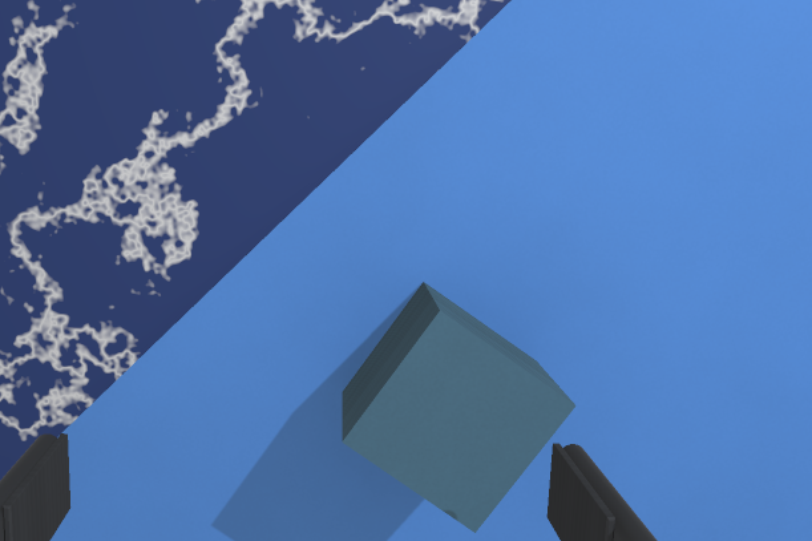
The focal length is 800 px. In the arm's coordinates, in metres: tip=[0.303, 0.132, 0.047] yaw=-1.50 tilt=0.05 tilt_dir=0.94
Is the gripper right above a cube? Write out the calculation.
Cube: pixel (451, 408)
Going straight down, the gripper lands at: (319, 383)
Error right in the image ≈ 0.029 m
Error up in the image ≈ 0.007 m (measured parallel to the ground, though from here the point appears below the landing spot)
Image right, in the arm's axes = (cos(yaw), sin(yaw)) = (cos(-1.50), sin(-1.50)) = (0.071, -0.997)
Image up, in the arm's axes = (-sin(yaw), cos(yaw)) = (0.997, 0.071)
Move = error right · image right + error up · image up = 0.029 · (0.071, -0.997) + 0.007 · (0.997, 0.071) = (0.009, -0.028) m
New position = tip + move = (0.303, 0.132) + (0.009, -0.028) = (0.312, 0.104) m
Length of the move = √(0.009² + (-0.028)²) = 0.029 m
Lined up (within 0.02 m)? 0.029 ≥ 0.02, so no
